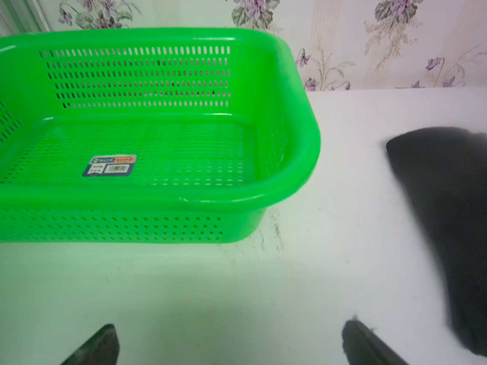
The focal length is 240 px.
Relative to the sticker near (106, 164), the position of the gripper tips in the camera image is lower.
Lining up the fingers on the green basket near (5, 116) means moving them 0.289 metres left and 0.033 metres up.
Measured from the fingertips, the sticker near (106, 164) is 0.259 metres away.
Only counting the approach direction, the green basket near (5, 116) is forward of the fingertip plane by 0.254 metres.
